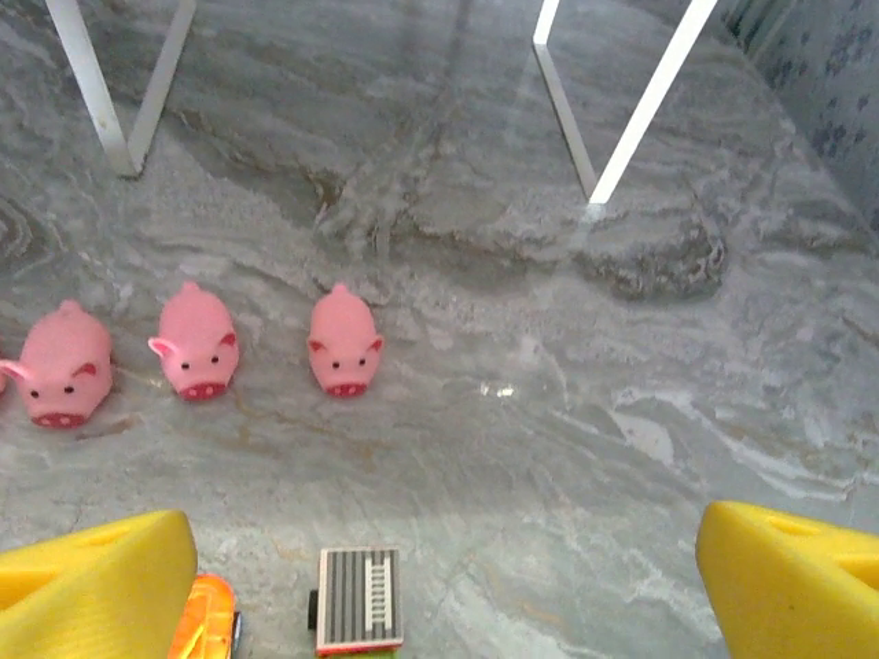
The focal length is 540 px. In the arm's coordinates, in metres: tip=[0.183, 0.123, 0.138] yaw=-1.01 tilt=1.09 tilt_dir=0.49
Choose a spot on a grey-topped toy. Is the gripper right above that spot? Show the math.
Grey-topped toy: pixel (360, 618)
Where the gripper would land: (409, 616)
Error right in the image: about -0.015 m
Error up in the image: about 0.000 m
Image right, in the arm's axes = (cos(yaw), sin(yaw)) = (cos(-1.01), sin(-1.01)) = (0.532, -0.847)
Image up, in the arm's axes = (-sin(yaw), cos(yaw)) = (0.847, 0.532)
Move = error right * image right + error up * image up = -0.015 * (0.532, -0.847) + 0.000 * (0.847, 0.532) = (-0.008, 0.013) m
Goal = tip + move = (0.183, 0.123) + (-0.008, 0.013) = (0.175, 0.136) m
Distance to move = sqrt((-0.008)^2 + 0.013^2) = 0.015 m
Lined up (within 0.02 m)? 0.015 < 0.02, so yes
